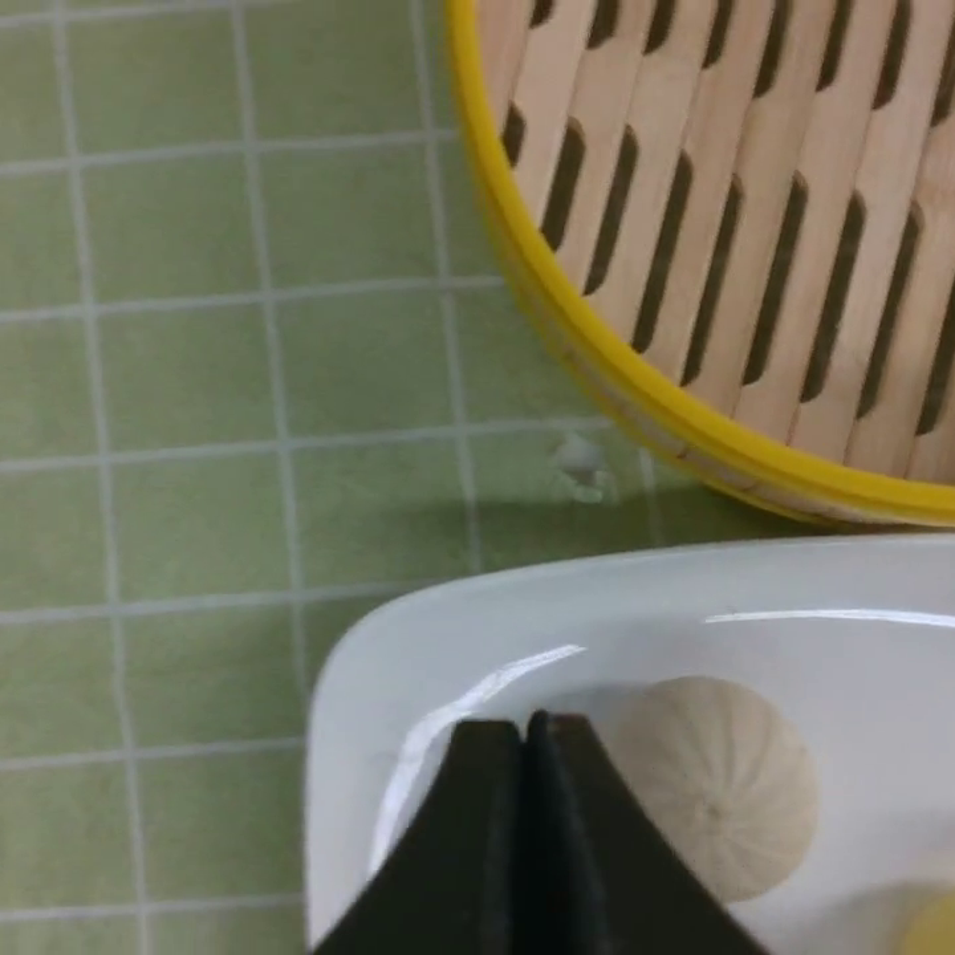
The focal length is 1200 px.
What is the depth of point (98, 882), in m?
0.315
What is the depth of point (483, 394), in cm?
31.7
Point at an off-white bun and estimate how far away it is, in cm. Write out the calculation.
Pixel: (728, 783)
Edges: (661, 683), (791, 873)
Size in the image = sqrt((791 - 661)**2 + (873 - 683)**2) = 230 px
Real size ~ 5.0 cm
Distance = focal length * real size / size in the image = 1200 * 5.0 / 230 = 26.1 cm
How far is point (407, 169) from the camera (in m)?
0.321
